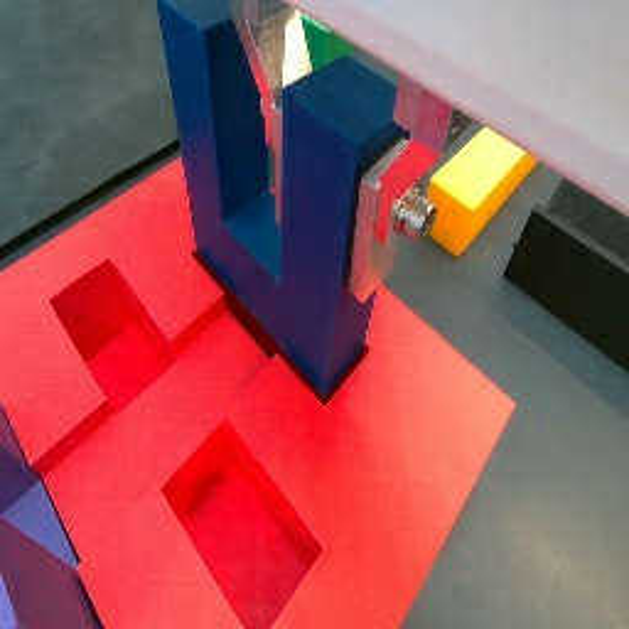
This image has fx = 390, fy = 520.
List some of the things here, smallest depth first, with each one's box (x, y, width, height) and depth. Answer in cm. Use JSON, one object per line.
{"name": "purple block", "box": [0, 518, 101, 111], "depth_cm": 10.9}
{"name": "red board with slots", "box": [0, 162, 514, 467], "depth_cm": 18.2}
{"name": "black block", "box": [504, 182, 125, 189], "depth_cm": 24.8}
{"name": "green block", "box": [302, 15, 52, 56], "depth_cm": 26.9}
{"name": "yellow block", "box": [428, 128, 108, 128], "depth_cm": 28.0}

